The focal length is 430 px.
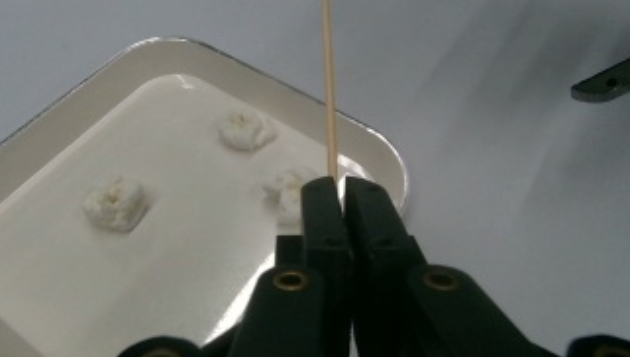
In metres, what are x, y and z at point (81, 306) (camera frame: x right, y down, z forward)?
(-0.087, 0.048, 0.152)

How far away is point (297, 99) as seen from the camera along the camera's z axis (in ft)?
0.639

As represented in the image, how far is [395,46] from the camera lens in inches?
9.64

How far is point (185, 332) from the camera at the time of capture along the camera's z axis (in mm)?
150

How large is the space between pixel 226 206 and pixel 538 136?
6.11 inches

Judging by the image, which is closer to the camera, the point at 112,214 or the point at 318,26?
the point at 112,214

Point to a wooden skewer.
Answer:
(328, 79)

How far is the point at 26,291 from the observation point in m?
0.153

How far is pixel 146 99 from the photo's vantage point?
0.681ft

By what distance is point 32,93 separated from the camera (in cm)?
20.8

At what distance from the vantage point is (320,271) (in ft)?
0.252

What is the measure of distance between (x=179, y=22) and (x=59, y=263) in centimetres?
15.1

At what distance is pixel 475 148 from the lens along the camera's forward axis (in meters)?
0.208

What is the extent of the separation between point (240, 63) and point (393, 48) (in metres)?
0.092

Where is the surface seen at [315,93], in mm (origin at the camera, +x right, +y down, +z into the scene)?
(0, -44, 221)

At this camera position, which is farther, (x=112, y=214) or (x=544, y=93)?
(x=544, y=93)

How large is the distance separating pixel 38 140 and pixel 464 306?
0.185 meters

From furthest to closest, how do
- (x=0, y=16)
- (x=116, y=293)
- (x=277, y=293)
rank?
(x=0, y=16), (x=116, y=293), (x=277, y=293)
